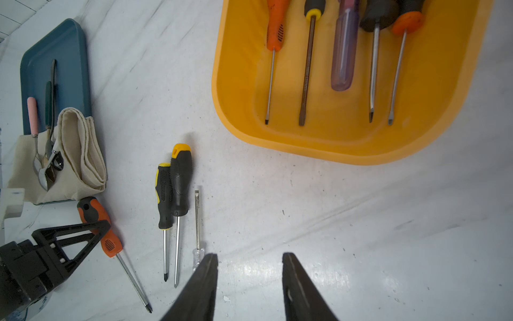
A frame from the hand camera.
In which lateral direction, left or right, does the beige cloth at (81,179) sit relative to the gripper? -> left
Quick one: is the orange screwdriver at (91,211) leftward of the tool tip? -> yes
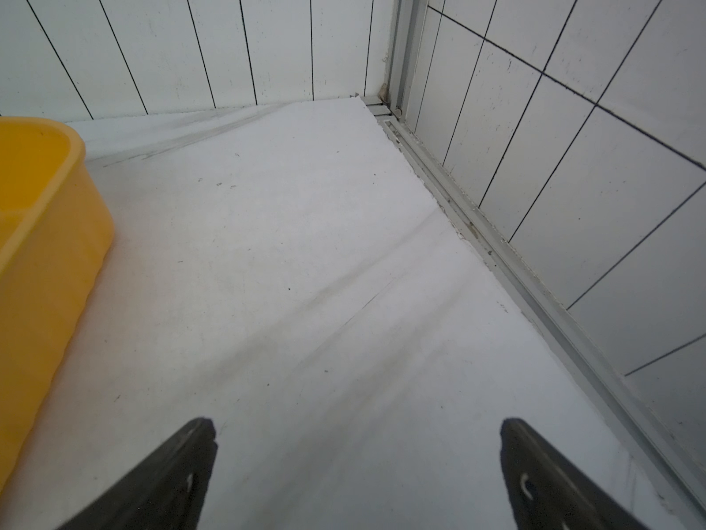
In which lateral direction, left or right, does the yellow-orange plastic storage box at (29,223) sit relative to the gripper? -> left
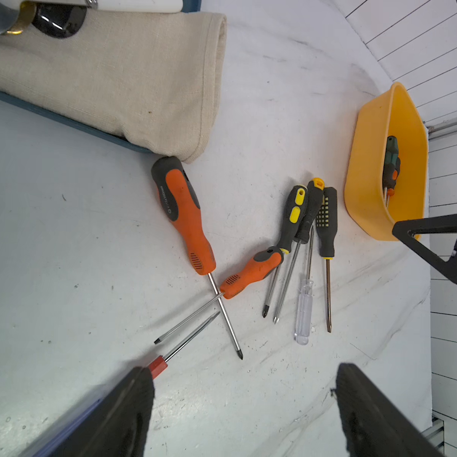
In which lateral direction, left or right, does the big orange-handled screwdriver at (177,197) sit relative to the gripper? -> left
